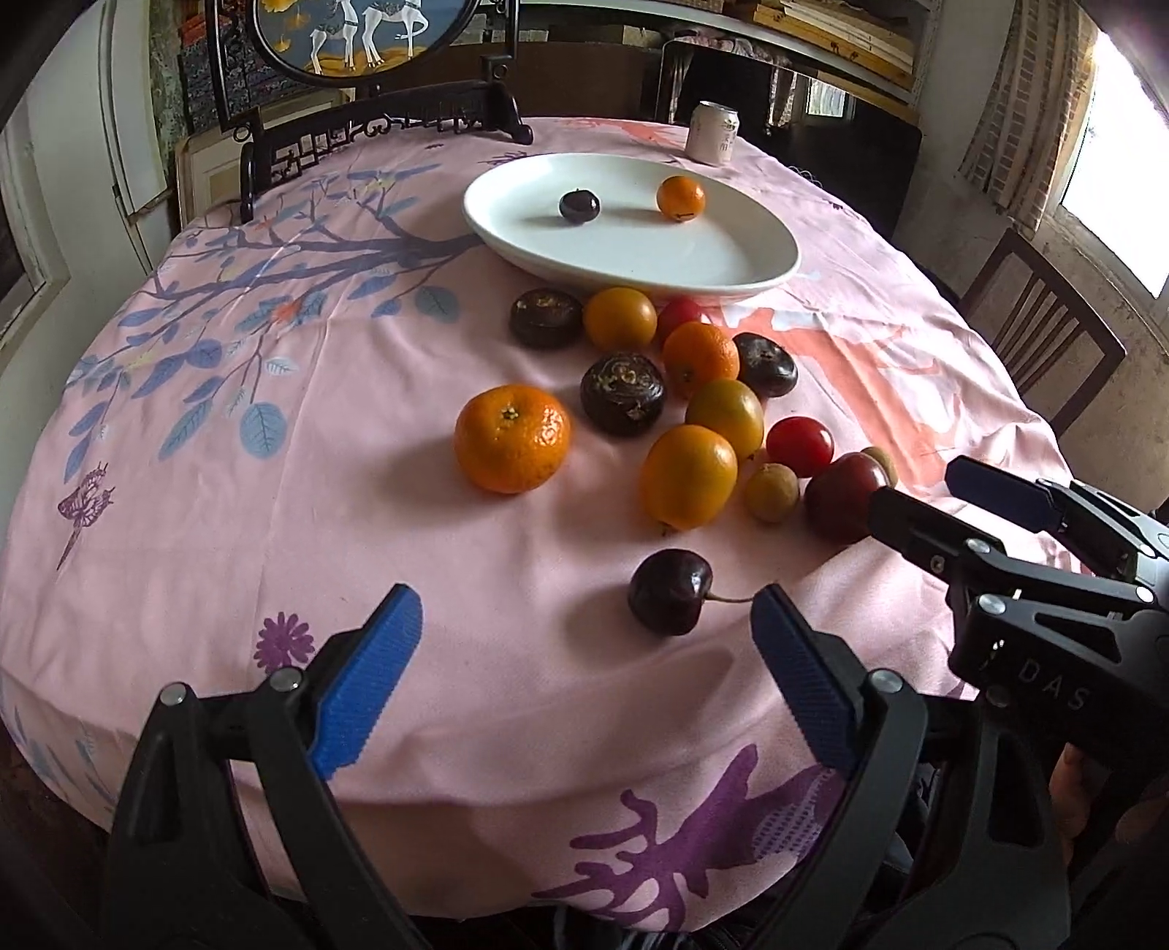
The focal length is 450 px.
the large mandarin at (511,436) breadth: 4.4 centimeters
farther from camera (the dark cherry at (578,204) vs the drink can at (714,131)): The drink can
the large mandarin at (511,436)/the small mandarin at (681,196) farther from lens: The small mandarin
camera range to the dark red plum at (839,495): 16.1 centimeters
